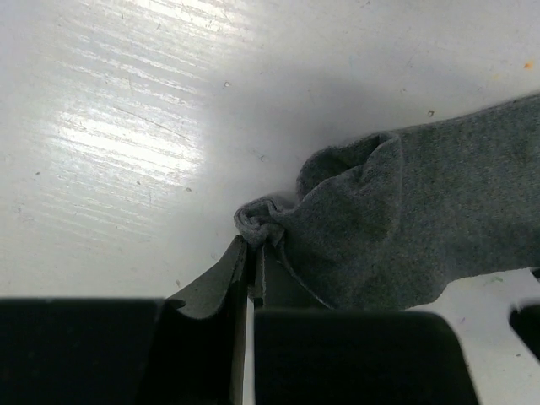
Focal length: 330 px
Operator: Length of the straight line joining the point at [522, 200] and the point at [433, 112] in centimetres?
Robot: 6.4
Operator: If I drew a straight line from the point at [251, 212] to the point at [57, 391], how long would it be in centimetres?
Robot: 12.4
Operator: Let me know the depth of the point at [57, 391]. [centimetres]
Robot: 2.8
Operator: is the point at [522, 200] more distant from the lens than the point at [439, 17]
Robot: yes
